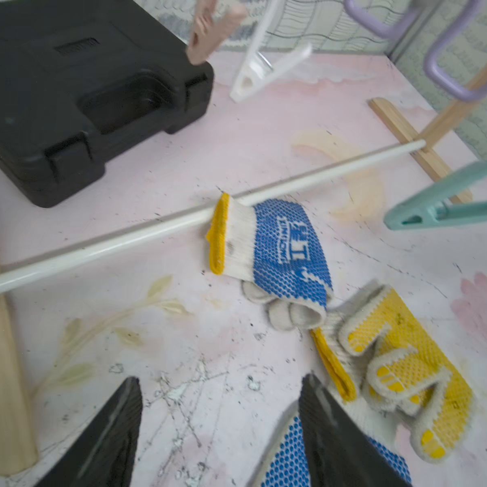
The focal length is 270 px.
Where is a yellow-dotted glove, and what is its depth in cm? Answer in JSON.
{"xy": [416, 382], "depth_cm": 21.6}
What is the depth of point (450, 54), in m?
0.576
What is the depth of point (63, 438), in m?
0.184
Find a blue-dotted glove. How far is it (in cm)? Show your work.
Pixel: (264, 246)
Endpoints: (209, 256), (328, 270)
Span in pixels = √((328 - 209)² + (270 - 256)²) = 120 px
Physical span ≈ 11.7 cm
Distance = focal length · physical span / span in pixels = 270 · 11.7 / 120 = 26.3 cm
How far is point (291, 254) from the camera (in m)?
0.277
